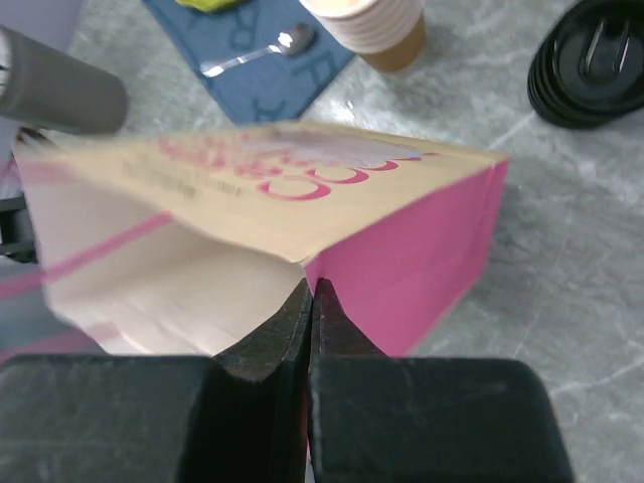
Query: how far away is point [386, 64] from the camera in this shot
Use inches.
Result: I'd say 15.3 inches.
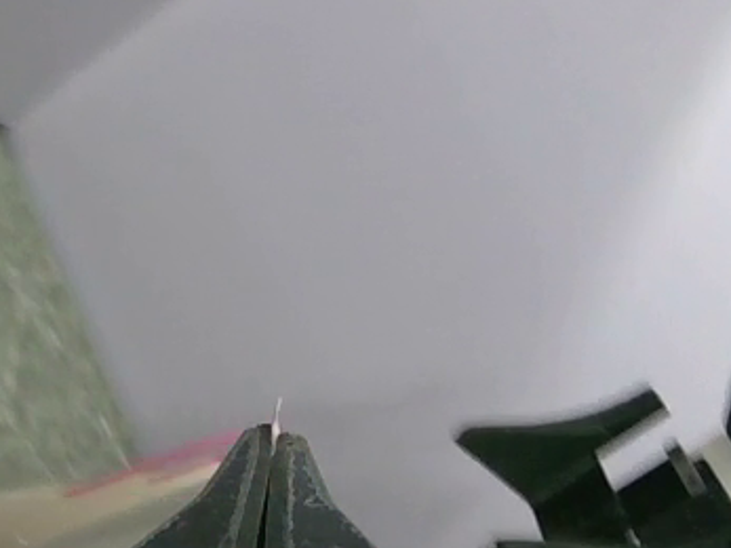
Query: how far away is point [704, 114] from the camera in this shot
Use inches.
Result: I'd say 31.8 inches.
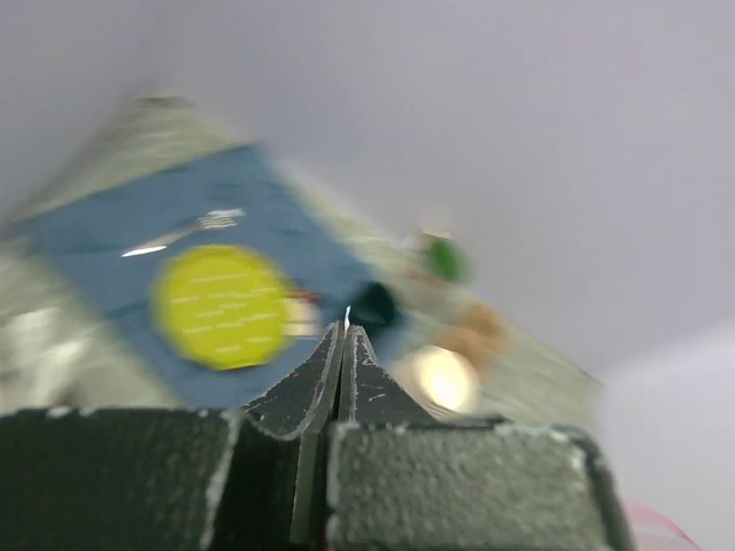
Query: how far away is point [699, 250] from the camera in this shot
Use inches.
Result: I'd say 31.1 inches.
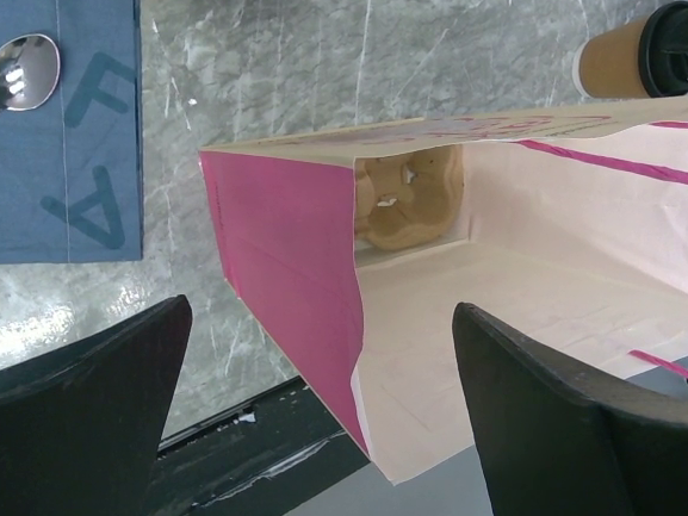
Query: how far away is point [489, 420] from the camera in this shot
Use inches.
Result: I'd say 4.5 inches.
